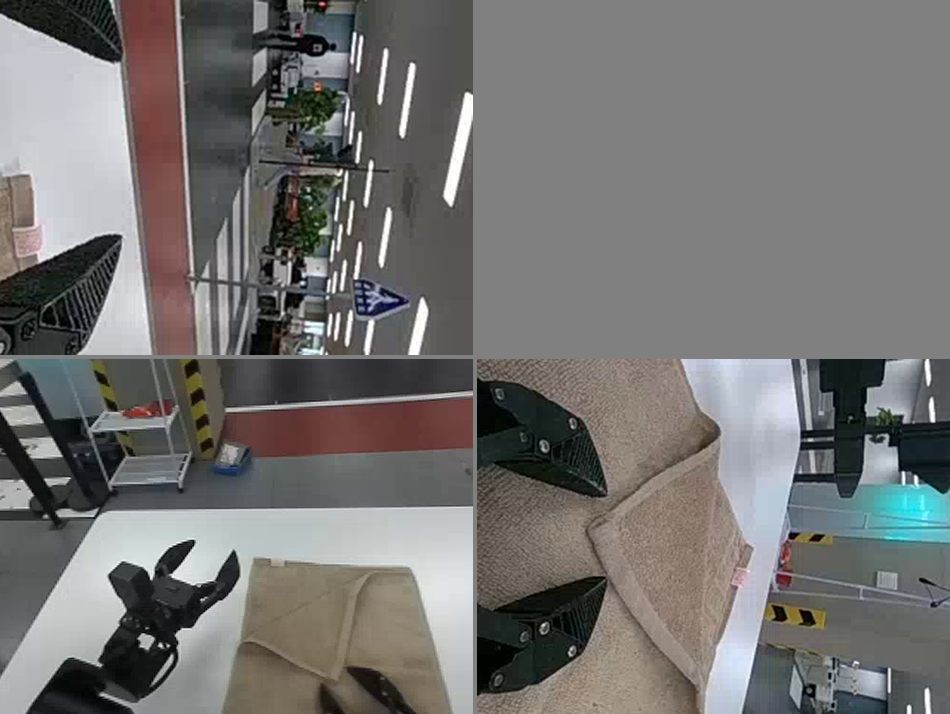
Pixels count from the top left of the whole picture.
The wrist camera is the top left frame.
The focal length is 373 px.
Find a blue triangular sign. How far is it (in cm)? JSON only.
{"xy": [378, 299], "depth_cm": 319.9}
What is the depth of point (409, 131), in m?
6.12
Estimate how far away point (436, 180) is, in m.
4.70
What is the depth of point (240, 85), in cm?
556.2
